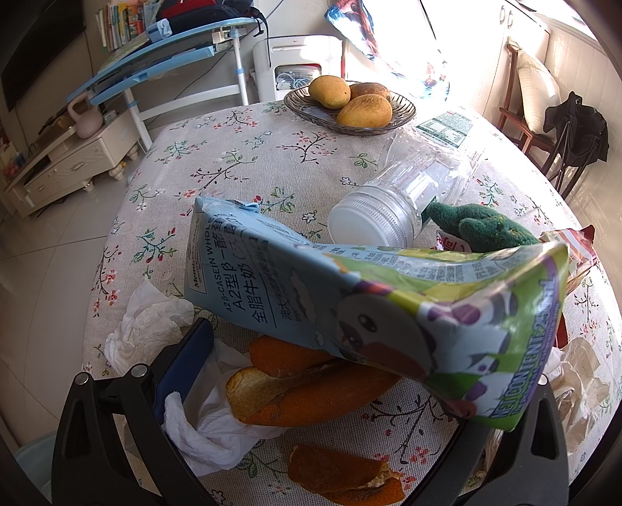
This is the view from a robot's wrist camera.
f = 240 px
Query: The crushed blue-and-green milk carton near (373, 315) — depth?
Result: Approximately 0.045 metres.
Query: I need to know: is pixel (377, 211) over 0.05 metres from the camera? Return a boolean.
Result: True
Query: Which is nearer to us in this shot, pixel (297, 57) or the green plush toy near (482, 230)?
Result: The green plush toy near (482, 230), it seems.
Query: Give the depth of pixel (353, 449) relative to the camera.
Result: 0.078 metres.
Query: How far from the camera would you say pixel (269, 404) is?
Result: Approximately 0.072 metres.
